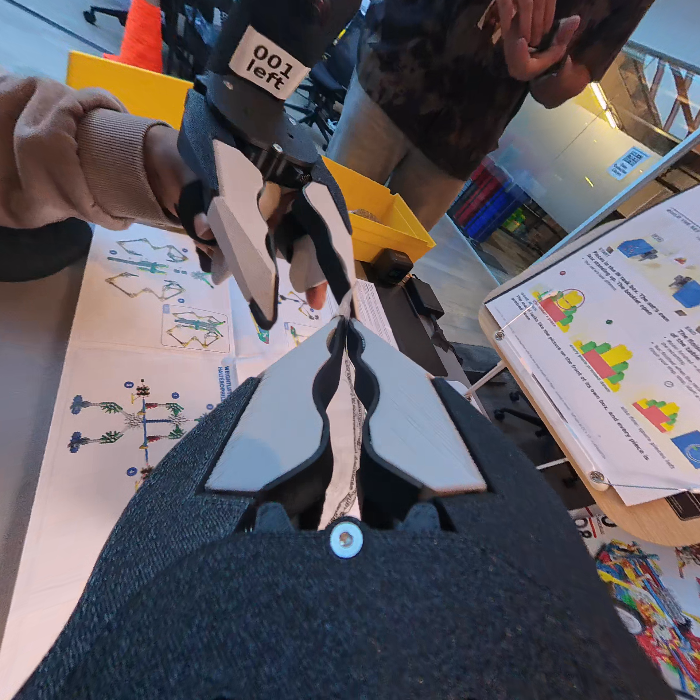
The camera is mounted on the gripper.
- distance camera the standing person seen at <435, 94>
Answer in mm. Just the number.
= 648
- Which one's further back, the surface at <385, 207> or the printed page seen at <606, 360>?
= surface at <385, 207>
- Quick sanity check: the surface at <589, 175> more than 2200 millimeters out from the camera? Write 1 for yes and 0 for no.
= 1
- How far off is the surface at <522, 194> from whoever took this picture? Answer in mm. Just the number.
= 4073
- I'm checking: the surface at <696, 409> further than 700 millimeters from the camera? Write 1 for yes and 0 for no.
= 0
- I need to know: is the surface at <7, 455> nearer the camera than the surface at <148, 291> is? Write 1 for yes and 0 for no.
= 1
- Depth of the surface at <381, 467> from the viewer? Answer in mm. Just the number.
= 69
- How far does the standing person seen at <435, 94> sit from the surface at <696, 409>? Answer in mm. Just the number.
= 733
